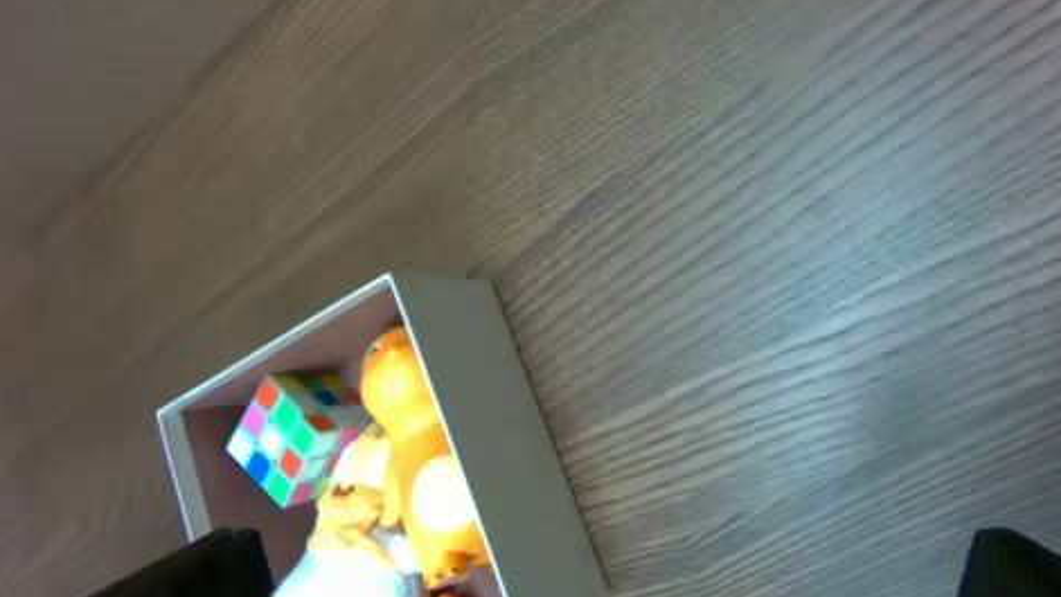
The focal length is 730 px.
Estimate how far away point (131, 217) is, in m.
0.586
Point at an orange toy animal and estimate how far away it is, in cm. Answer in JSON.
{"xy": [426, 494], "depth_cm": 37.0}
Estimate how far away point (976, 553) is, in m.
0.092
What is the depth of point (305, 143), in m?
0.510
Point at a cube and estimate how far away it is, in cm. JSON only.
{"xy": [307, 417], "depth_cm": 42.5}
